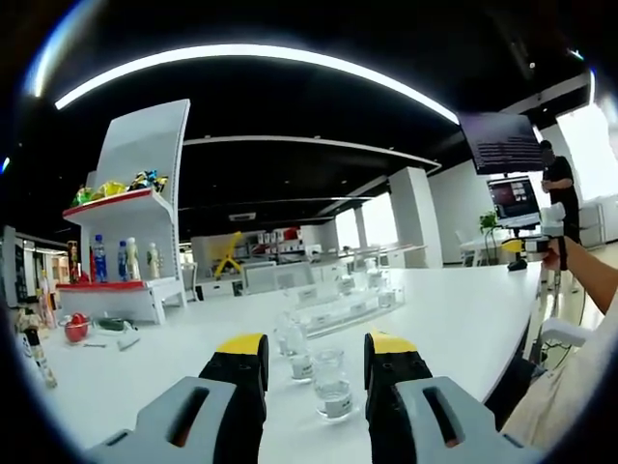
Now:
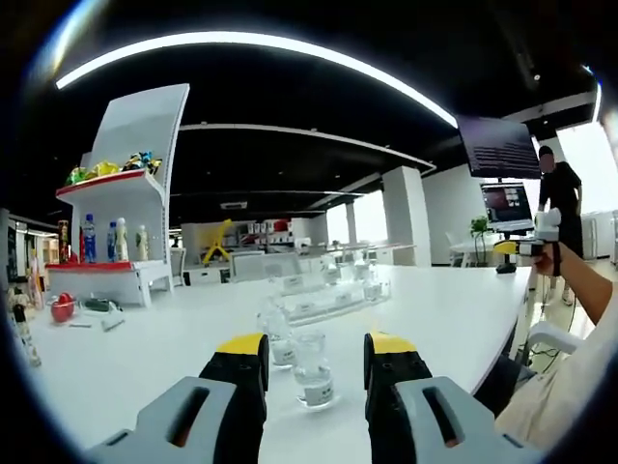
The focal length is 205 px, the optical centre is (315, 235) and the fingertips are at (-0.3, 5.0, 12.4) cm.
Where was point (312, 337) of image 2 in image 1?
[331, 353]
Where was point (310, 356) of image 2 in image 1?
[329, 372]
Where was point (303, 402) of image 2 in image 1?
[324, 414]
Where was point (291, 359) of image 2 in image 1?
[309, 373]
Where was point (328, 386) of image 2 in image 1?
[347, 399]
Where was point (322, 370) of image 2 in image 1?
[341, 384]
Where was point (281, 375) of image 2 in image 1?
[299, 389]
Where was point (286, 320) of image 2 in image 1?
[303, 335]
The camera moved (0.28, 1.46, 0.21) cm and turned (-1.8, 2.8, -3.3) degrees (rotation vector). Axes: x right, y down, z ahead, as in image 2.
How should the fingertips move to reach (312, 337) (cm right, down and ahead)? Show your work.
In image 1: (331, 353)
Lens distortion: too large to triangulate
Estimated depth ~ 19.0 cm
Right of the camera ~ -0.3 cm
Down from the camera ~ 10.4 cm
From the fingertips = (right, down, depth) - fingertips = (-0.3, 10.4, 19.0) - (-0.3, 5.0, 12.4) = (0.0, 5.4, 6.6) cm
Between the fingers? no
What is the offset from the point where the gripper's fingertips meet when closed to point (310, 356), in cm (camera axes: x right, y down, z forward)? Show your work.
In image 1: (329, 372)
Lens distortion: too large to triangulate
Estimated depth ~ 18.1 cm
Right of the camera ~ -0.5 cm
Down from the camera ~ 12.2 cm
From the fingertips = (right, down, depth) - fingertips = (-0.5, 12.2, 18.1) - (-0.3, 5.0, 12.4) = (-0.2, 7.2, 5.7) cm
Between the fingers? no
